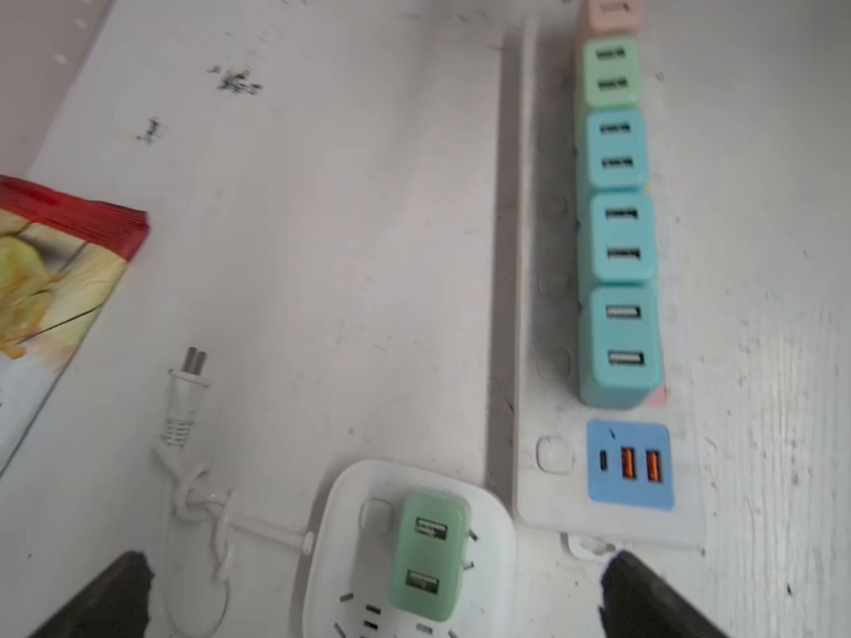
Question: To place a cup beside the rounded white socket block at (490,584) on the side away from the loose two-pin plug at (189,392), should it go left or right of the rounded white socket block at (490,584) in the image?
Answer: right

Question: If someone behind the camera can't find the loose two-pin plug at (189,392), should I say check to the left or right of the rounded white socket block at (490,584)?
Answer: left

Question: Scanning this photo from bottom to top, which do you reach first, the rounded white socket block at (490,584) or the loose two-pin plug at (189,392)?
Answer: the rounded white socket block

